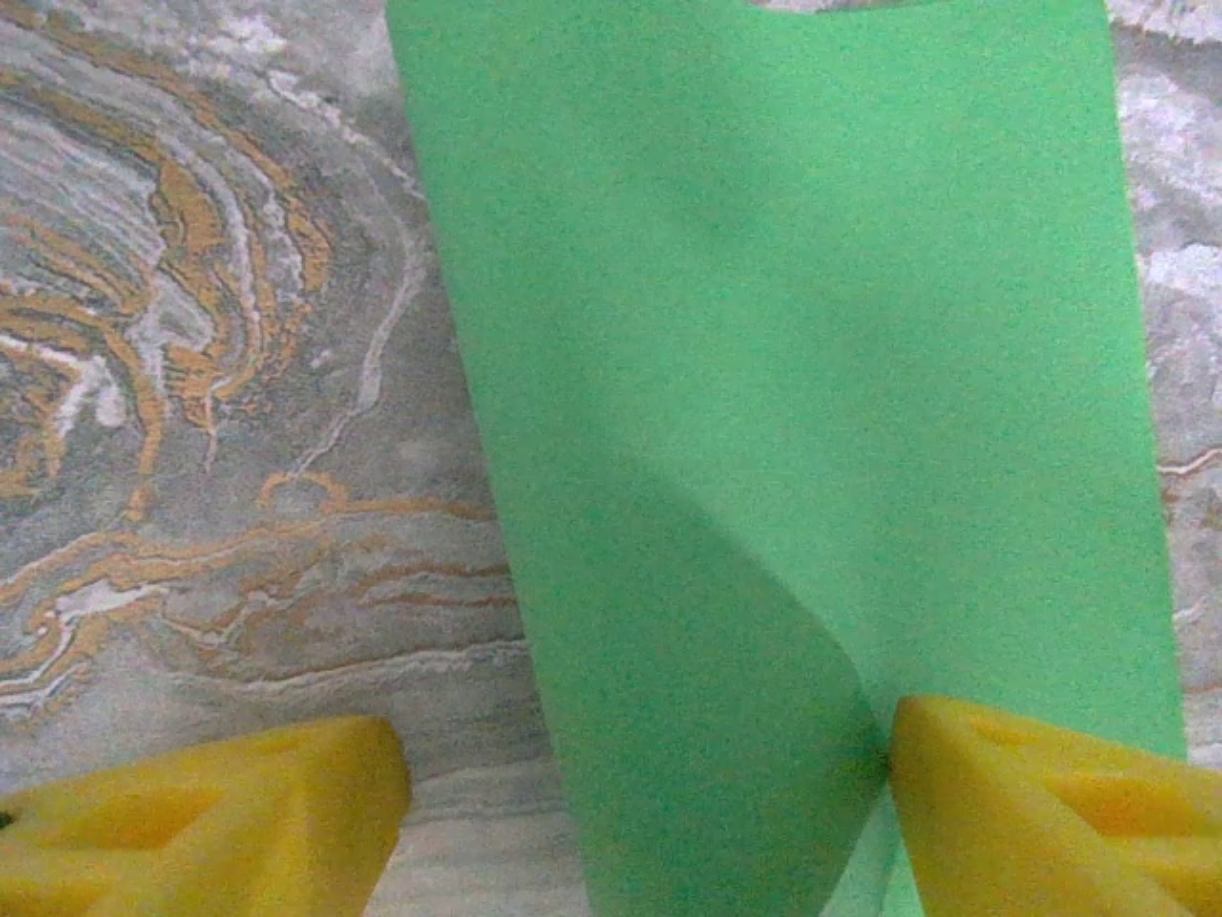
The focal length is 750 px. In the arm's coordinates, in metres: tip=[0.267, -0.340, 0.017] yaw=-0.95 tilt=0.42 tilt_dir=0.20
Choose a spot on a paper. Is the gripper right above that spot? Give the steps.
Paper: at (764, 383)
Where the gripper would land: (631, 741)
Error right in the picture: about 0.016 m
Error up in the picture: about 0.044 m
Picture right, in the arm's axes = (cos(yaw), sin(yaw)) = (cos(-0.95), sin(-0.95)) = (0.582, -0.813)
Picture up, in the arm's axes = (-sin(yaw), cos(yaw)) = (0.813, 0.582)
Move = error right * picture right + error up * picture up = 0.016 * (0.582, -0.813) + 0.044 * (0.813, 0.582) = (0.045, 0.013) m
New position = tip + move = (0.267, -0.340) + (0.045, 0.013) = (0.312, -0.327) m
Length of the move = sqrt(0.045^2 + 0.013^2) = 0.047 m
Lined up (within 0.02 m)? 0.047 >= 0.02, so no
